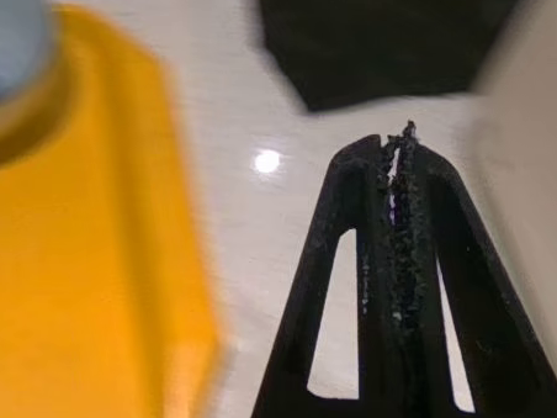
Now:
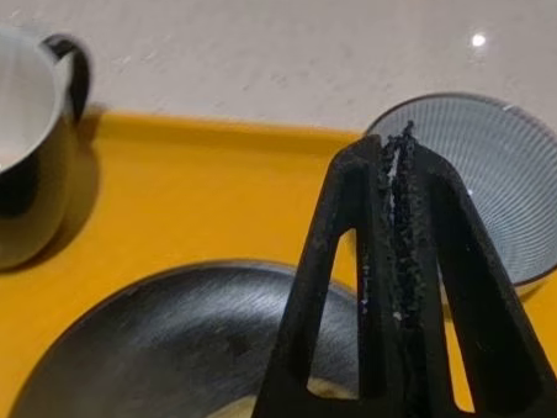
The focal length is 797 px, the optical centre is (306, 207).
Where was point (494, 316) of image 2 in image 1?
on the gripper
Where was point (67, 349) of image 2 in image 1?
out of view
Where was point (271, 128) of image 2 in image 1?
out of view
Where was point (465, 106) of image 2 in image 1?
out of view
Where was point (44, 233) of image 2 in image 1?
out of view
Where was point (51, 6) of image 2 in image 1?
out of view
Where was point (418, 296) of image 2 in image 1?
on the gripper
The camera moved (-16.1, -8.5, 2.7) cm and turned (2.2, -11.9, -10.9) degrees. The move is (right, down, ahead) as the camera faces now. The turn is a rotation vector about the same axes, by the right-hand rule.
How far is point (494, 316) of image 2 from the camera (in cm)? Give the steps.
Match in image 1: it moves with the camera, so can't triangulate
Estimated depth ≈ 9.6 cm
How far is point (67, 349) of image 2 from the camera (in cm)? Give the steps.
Match in image 1: out of view, so can't triangulate
Estimated depth ≈ 36.3 cm
